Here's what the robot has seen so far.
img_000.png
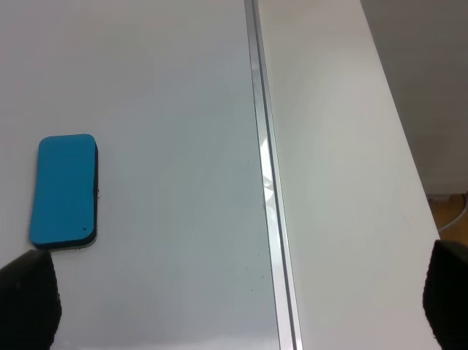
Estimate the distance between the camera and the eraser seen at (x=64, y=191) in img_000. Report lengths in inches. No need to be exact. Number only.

17

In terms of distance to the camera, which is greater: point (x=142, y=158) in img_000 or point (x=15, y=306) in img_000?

point (x=142, y=158) in img_000

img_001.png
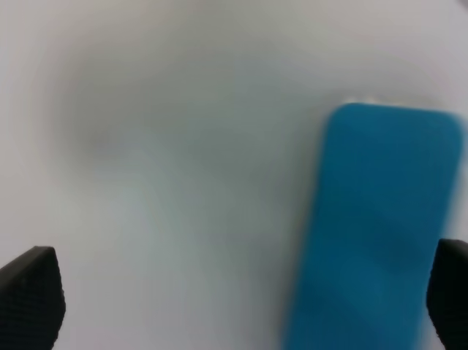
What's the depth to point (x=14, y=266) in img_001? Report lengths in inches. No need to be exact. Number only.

4

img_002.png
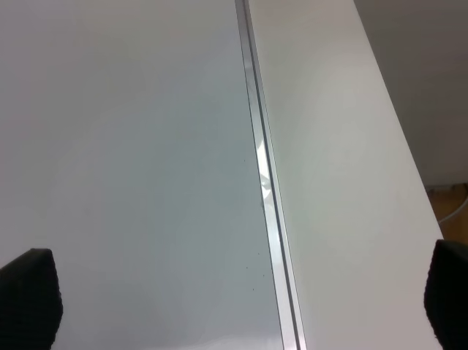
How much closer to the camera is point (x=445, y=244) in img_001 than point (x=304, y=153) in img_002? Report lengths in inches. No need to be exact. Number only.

17

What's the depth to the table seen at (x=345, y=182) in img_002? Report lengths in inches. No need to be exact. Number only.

21

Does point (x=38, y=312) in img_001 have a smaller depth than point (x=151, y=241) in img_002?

yes

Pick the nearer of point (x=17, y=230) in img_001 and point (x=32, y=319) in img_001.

point (x=32, y=319) in img_001

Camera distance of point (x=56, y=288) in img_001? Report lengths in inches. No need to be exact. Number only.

5

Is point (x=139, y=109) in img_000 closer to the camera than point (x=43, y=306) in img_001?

no

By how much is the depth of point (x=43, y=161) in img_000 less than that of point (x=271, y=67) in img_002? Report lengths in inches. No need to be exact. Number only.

8

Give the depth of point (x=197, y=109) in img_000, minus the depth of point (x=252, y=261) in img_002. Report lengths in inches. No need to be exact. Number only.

4

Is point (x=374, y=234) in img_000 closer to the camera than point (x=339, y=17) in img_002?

yes

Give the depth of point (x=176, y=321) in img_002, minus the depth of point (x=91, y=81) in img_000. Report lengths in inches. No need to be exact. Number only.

-6

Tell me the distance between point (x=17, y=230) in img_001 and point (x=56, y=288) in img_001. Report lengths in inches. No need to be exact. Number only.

6

